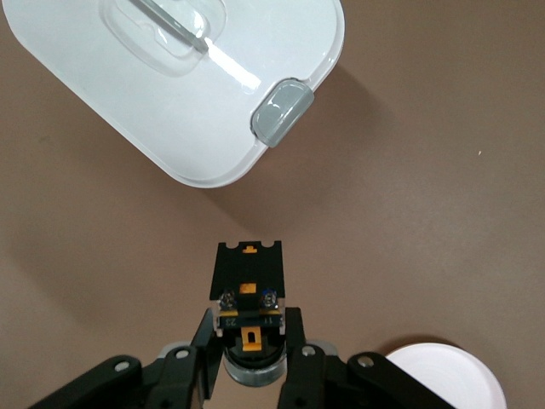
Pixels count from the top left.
How much larger is the depth of point 124,75 than that of the orange switch near 248,311?
=> About 0.208 metres
Please tell me the depth of point 421,252 as seen from the camera.
=> About 0.447 metres
Farther one, point 471,291 or point 243,373?
=> Point 471,291
Say the depth of point 215,341.
=> About 0.138 metres
